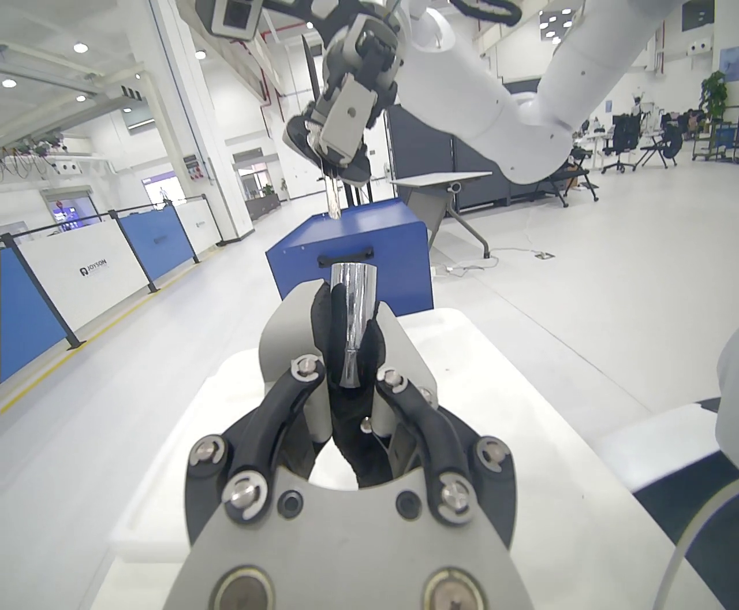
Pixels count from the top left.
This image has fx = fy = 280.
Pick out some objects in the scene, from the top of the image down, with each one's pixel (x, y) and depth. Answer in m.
1. black office chair: [626, 137]; 4.341 m
2. dark gray partition panel: [418, 148]; 3.725 m
3. dark gray partition panel: [495, 187]; 3.948 m
4. dark gray partition panel: [517, 190]; 3.983 m
5. gray folding table: [430, 197]; 2.571 m
6. blue box: [387, 235]; 0.665 m
7. clear glass tube: [358, 280]; 0.114 m

